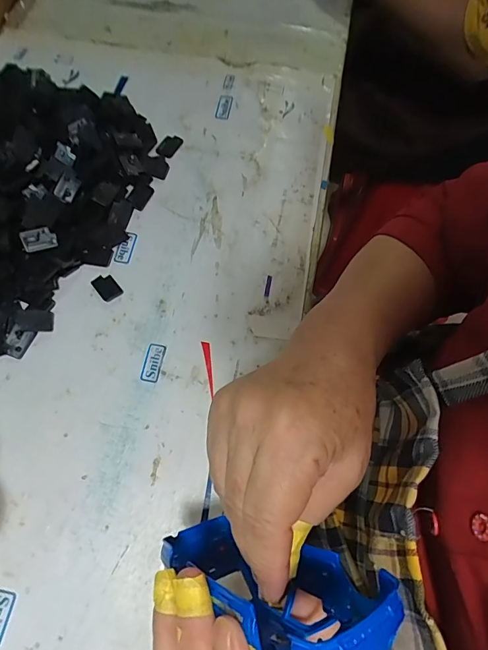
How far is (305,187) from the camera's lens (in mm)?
399

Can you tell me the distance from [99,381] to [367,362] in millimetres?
223

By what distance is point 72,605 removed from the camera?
272mm

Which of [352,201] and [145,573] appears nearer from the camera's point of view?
[145,573]

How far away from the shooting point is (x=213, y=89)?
1.465 ft

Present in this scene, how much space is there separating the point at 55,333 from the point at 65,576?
0.607 ft

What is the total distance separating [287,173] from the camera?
404 millimetres

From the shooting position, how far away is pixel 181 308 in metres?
0.351

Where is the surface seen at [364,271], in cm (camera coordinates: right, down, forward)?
(7.6, -3.4, 25.0)

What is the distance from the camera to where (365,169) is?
2.664 feet

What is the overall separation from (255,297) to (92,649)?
11.09 inches

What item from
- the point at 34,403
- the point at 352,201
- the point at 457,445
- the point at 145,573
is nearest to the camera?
the point at 457,445

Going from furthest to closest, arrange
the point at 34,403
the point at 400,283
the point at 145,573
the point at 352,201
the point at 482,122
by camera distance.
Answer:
the point at 352,201 → the point at 482,122 → the point at 34,403 → the point at 145,573 → the point at 400,283

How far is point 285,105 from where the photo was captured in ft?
1.405

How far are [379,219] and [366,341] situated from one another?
80.3 centimetres

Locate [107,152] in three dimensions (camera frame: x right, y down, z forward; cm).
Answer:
(-13.3, -16.8, 38.3)

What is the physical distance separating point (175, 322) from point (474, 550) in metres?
0.258

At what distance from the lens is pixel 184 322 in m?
0.346

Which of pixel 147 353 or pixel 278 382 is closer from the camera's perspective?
pixel 278 382

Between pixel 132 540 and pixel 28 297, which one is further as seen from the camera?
pixel 28 297

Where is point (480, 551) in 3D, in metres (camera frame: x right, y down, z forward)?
(0.115, 0.110, 0.192)

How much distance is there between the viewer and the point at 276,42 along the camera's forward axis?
46.4cm

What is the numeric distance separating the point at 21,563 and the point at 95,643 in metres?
0.075
